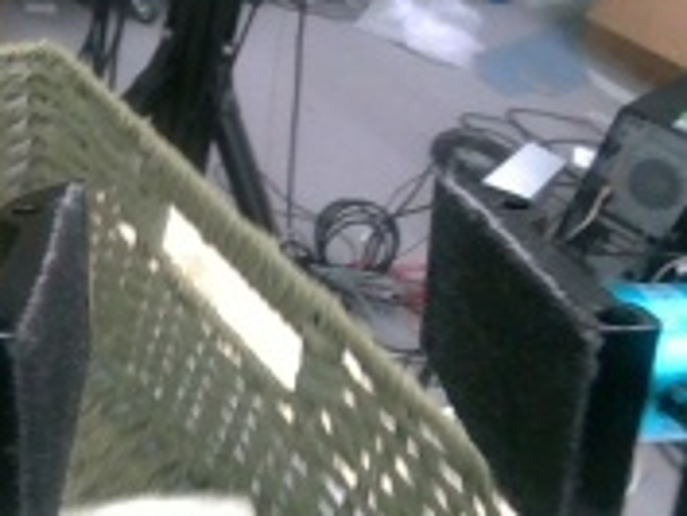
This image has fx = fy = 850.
I need to know which is nearer the camera, point 487,494 or point 685,98. point 487,494
Where along the depth axis is point 603,195, counting from the camera? In meters, please. 1.47
If I'm looking through this camera, how far away is point 448,95? In meters, please. 2.13
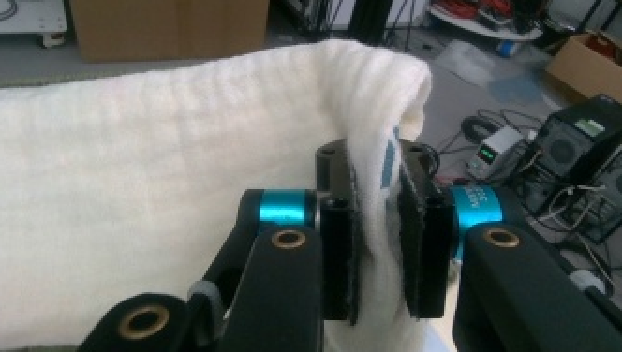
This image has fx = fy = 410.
I need to know which is nearer the camera, point 562,216 or point 304,32. point 562,216
Where along the depth axis is point 298,25, counting from the camera? In meters, please. 2.18
If I'm looking through this camera, how far away is point 150,14? In meters, please. 1.56
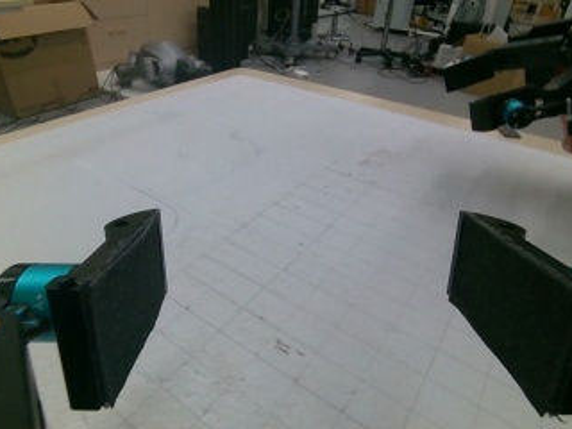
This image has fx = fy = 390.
I need to know which is nearer the camera, point 79,36 or point 245,304. point 245,304
Where along the depth axis is point 426,68, counting from the camera? In meters, please. 3.31
If I'm looking through this camera, how far away is point 81,208? In meters, please. 0.28
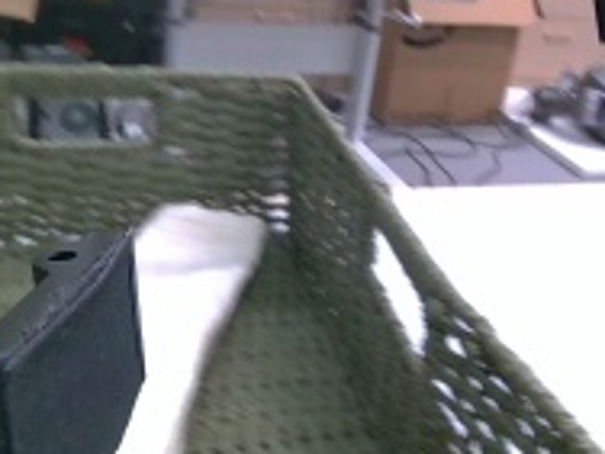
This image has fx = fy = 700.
I need to know which is nearer the camera, point 313,227 or point 458,307. point 458,307
Where along the depth axis is point 448,146, counting from the camera? In meters, please. 2.54
If I'm looking through this camera, how far away is point 204,1? In meters, please. 2.49
